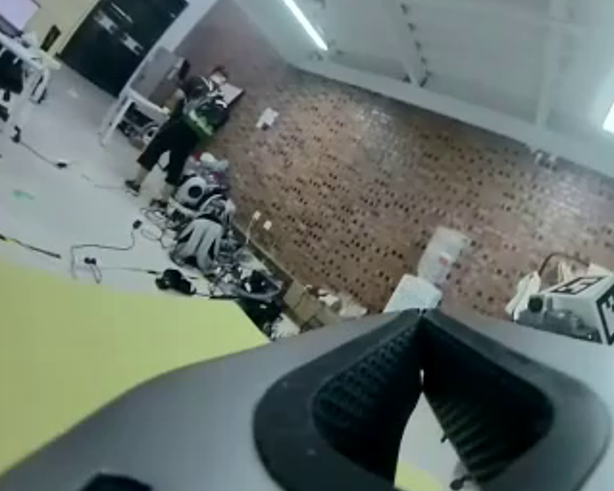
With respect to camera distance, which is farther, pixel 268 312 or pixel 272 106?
pixel 272 106

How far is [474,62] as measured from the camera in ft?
6.782

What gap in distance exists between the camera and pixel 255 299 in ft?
8.394

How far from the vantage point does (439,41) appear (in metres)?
2.119

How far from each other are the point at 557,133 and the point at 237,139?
428.4 centimetres

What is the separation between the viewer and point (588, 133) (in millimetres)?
1716

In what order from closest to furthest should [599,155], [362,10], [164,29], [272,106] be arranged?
[599,155] → [362,10] → [272,106] → [164,29]

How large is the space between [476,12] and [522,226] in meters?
1.889

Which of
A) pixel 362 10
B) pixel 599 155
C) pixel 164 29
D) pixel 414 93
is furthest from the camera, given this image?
pixel 164 29

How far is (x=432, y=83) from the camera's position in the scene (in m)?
2.844

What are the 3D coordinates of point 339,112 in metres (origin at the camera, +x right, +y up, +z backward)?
(0.340, 1.650, -3.453)

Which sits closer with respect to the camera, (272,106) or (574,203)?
(574,203)

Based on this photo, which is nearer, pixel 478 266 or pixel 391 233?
pixel 478 266

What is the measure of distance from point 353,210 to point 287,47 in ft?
9.001

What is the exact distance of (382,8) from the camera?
2.007 metres

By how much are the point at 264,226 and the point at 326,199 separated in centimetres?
89.9

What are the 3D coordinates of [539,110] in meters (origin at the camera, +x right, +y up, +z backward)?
(2.029, 1.147, -1.841)

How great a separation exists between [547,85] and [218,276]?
123.26 inches

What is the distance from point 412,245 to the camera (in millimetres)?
2652

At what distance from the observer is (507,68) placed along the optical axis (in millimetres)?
1831

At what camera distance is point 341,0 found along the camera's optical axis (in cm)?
246.3

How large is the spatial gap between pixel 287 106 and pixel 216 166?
52.13 inches

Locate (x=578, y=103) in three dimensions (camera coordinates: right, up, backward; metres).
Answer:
(2.271, 1.144, -1.561)
